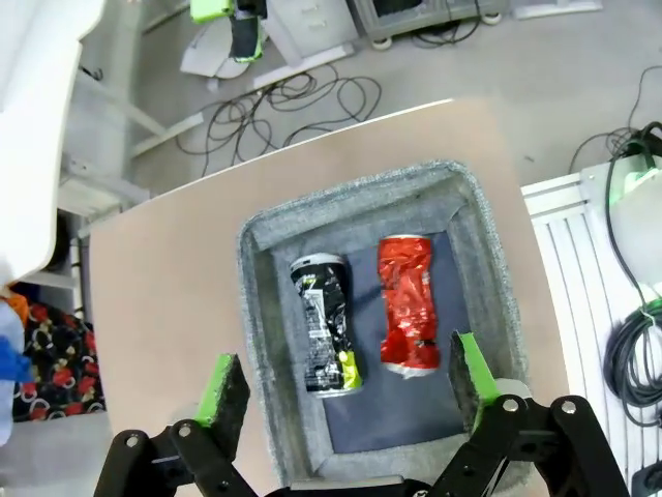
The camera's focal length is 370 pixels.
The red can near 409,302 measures 1.7 inches across.
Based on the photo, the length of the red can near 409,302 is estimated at 4.7 inches.
